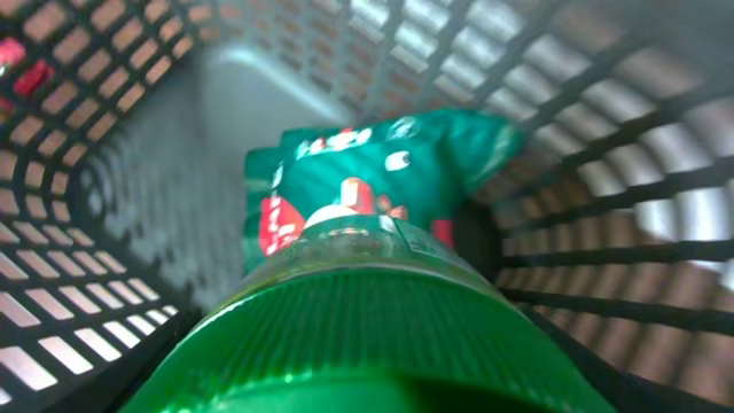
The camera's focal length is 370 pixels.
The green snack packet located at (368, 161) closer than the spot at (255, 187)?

yes

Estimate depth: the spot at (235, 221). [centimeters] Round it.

34 centimeters

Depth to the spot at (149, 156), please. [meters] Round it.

0.35 meters

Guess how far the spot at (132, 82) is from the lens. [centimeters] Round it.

32 centimeters

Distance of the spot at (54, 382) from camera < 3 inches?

no

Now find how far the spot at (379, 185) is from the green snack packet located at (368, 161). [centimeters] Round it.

2 centimeters

